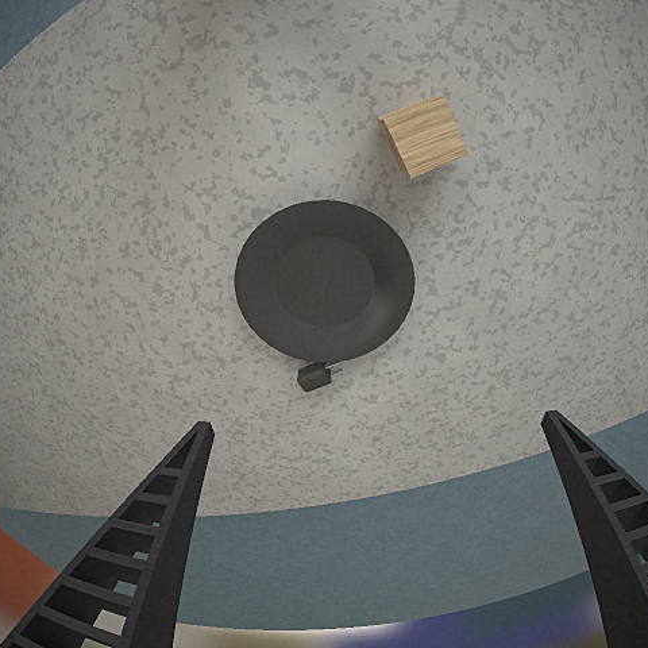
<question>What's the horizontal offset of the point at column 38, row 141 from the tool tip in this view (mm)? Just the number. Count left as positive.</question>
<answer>332</answer>
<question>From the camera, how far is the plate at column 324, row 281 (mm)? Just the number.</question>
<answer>366</answer>
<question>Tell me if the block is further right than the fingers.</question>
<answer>yes</answer>
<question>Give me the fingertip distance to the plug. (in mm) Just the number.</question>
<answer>298</answer>
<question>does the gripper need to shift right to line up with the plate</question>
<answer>no</answer>
